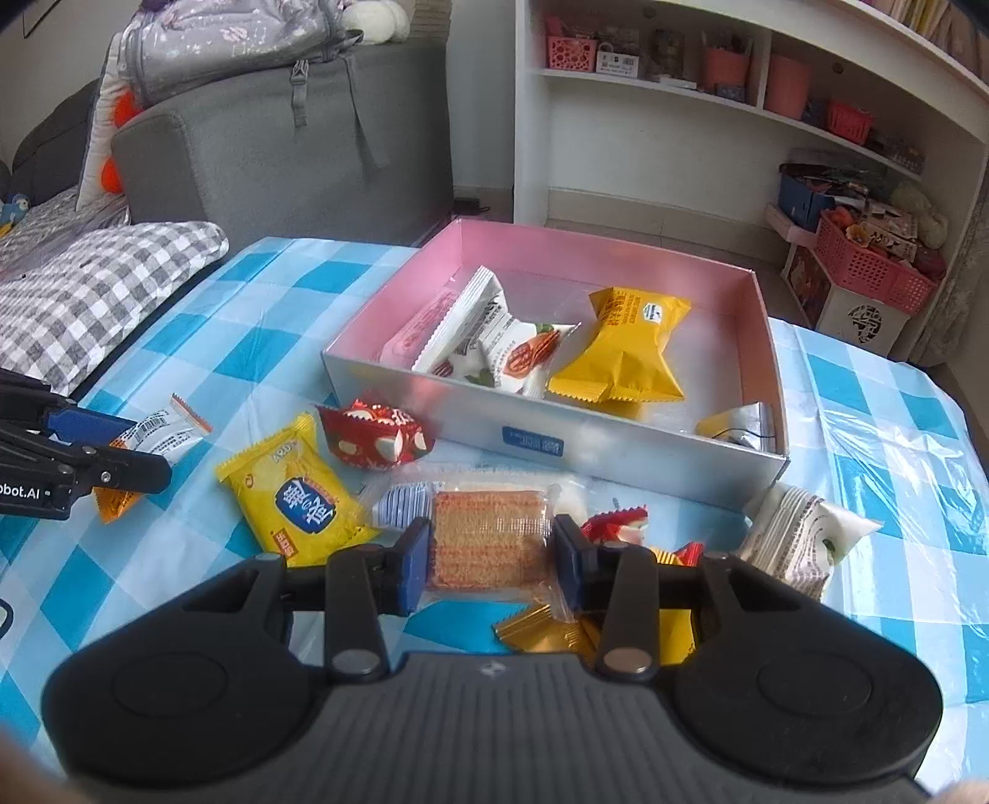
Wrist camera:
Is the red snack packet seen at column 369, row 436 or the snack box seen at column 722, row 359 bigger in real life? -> snack box
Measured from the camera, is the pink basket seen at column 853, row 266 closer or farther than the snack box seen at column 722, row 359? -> farther
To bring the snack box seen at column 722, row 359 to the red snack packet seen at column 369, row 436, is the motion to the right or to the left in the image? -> left
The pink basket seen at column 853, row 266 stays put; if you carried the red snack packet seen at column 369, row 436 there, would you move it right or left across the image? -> right
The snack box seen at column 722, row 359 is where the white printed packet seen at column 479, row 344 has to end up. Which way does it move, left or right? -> right
